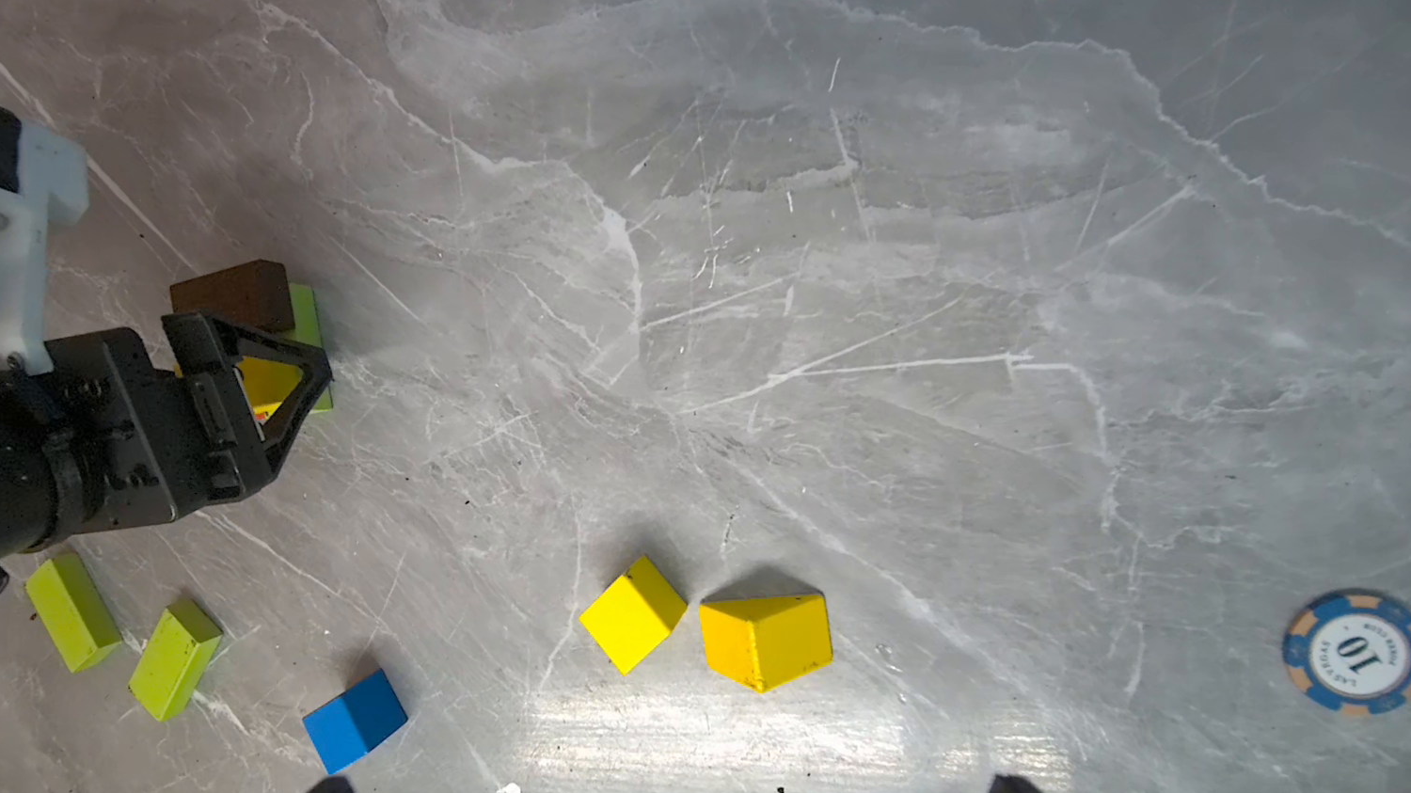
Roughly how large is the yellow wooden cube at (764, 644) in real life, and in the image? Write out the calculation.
Physical size ~ 5.3 cm
Opposite edges: (705, 649), (831, 639)
Apparent size = sqrt((831 - 705)**2 + (649 - 639)**2) = 126 px
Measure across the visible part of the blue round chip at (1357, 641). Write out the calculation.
Physical size ~ 4.1 cm
Opposite edges: (1357, 590), (1357, 715)
Apparent size = 715 - 590 = 125 px
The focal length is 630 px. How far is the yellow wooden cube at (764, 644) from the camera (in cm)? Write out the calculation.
Distance = focal length * physical size / apparent size = 630 * 5.3 / 126 = 26.5 cm
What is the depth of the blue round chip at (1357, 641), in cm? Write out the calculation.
Distance = focal length * physical size / apparent size = 630 * 4.1 / 125 = 20.7 cm
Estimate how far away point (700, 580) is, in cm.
28.3
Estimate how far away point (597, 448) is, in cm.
29.1
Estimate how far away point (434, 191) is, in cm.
30.3
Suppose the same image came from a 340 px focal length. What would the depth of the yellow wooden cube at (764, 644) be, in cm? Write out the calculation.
Distance = focal length * physical size / apparent size = 340 * 5.3 / 126 = 14.3 cm
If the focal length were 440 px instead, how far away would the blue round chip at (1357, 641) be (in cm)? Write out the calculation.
Distance = focal length * physical size / apparent size = 440 * 4.1 / 125 = 14.4 cm
